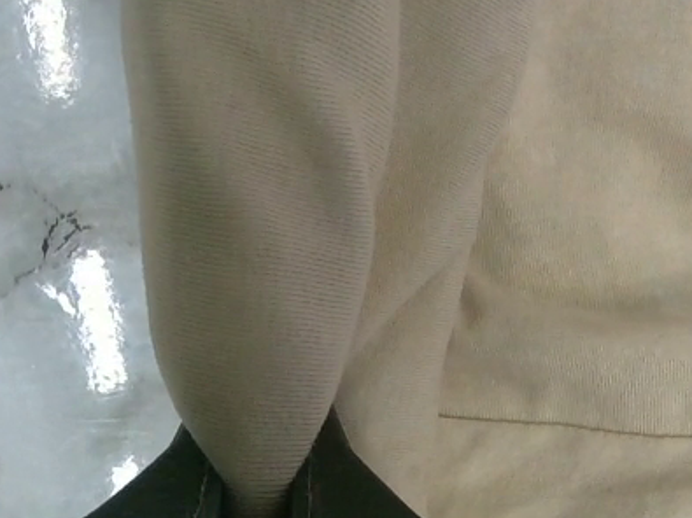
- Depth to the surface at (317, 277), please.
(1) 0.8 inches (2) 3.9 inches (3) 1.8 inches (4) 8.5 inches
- 2
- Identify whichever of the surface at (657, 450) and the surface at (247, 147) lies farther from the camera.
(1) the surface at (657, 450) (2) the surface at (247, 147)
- 1
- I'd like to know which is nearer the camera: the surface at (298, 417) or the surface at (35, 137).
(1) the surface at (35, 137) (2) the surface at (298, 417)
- 2
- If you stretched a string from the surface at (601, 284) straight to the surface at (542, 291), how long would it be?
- 0.6 inches
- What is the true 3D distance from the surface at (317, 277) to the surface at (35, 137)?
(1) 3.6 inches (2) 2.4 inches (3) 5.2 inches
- 1
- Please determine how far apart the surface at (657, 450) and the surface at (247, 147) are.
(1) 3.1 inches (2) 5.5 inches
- 2
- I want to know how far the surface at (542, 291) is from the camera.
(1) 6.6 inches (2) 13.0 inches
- 1
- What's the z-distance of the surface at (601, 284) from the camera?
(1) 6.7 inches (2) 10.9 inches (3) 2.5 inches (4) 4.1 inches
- 1
